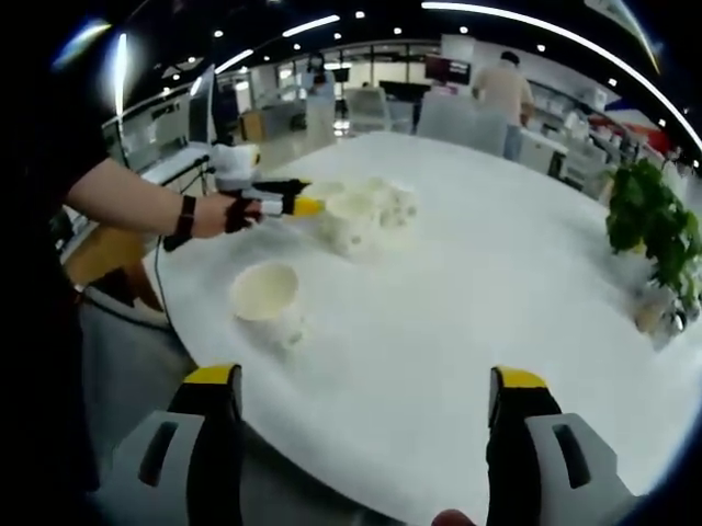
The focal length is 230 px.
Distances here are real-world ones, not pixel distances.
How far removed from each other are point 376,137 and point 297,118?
476.1 centimetres

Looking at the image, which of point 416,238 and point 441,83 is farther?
point 441,83

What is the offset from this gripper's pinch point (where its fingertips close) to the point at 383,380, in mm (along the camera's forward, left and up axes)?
(99, -11, -67)

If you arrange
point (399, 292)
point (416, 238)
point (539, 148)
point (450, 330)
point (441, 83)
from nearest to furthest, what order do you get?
point (450, 330), point (399, 292), point (416, 238), point (539, 148), point (441, 83)

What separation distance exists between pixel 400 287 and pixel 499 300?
15.1 centimetres

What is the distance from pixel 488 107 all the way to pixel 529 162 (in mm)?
1918

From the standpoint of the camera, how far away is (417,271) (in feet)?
1.131

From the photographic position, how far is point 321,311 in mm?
295

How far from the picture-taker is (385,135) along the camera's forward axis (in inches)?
39.97

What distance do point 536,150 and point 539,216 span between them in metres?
2.390

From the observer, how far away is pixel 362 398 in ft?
0.699

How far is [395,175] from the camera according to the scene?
0.614 meters

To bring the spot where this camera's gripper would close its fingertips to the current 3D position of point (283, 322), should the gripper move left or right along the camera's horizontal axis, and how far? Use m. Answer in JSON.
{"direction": "left", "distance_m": 0.084}

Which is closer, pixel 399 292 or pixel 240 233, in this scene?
pixel 399 292

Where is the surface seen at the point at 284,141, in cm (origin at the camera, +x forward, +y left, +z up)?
(403.8, 157.8, 252.4)

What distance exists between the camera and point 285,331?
0.693 feet

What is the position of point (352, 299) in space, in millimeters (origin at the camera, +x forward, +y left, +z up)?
(309, 13, -44)

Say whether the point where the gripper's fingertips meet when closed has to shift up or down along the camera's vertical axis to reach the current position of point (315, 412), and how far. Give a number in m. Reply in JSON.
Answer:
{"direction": "down", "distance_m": 0.094}

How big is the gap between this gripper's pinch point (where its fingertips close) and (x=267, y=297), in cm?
12.9

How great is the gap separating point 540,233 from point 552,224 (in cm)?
10.1

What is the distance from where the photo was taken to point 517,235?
0.416 meters

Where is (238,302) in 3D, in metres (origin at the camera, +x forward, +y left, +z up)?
(0.194, 0.116, -0.034)

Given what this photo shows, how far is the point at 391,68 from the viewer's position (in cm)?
412.1

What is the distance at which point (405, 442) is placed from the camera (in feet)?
0.579

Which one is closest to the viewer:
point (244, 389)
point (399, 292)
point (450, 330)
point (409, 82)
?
point (244, 389)

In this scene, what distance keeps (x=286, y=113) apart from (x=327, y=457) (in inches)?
224.41

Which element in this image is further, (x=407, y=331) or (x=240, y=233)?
(x=240, y=233)
